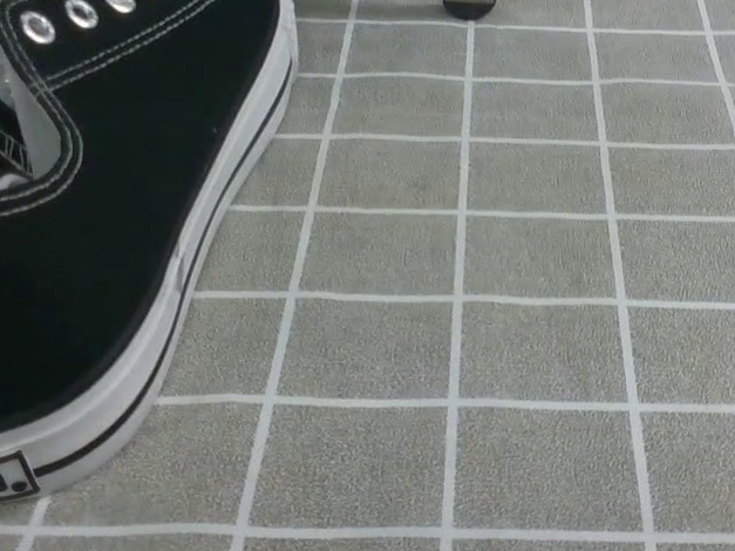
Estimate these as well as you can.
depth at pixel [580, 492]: 0.261 metres
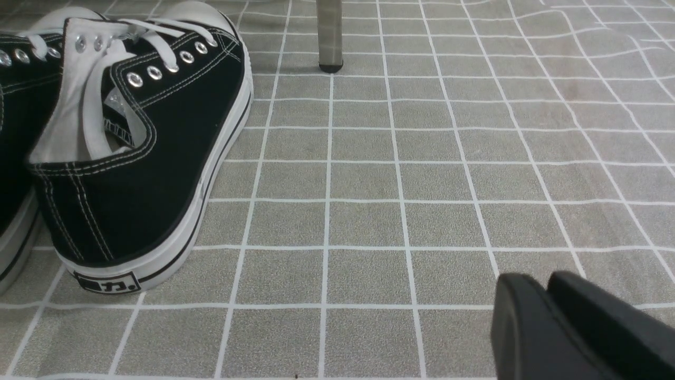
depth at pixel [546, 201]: 0.319 metres
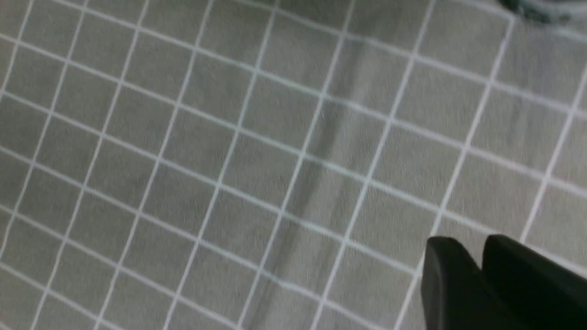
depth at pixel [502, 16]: 0.258 metres
